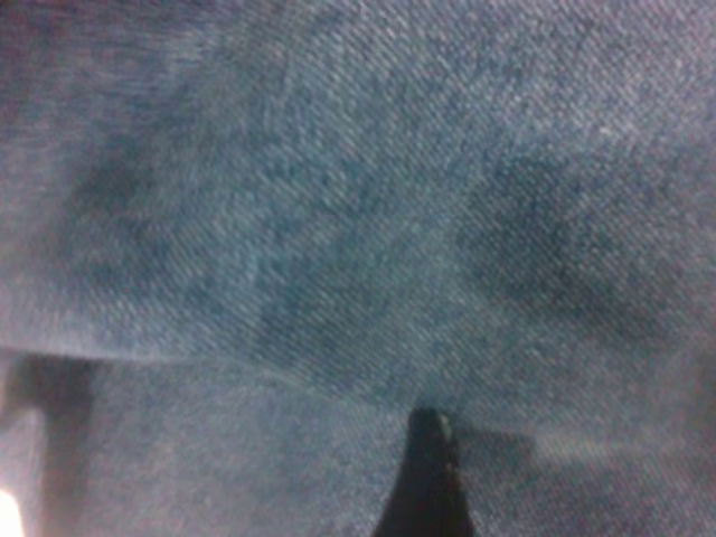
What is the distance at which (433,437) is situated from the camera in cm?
11.0

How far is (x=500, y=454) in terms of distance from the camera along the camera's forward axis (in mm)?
121

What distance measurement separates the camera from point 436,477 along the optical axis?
3.87 inches

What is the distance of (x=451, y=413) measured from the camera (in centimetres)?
12.3

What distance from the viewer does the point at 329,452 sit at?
0.425ft

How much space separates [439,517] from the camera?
0.290ft

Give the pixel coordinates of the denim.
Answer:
(358, 224)
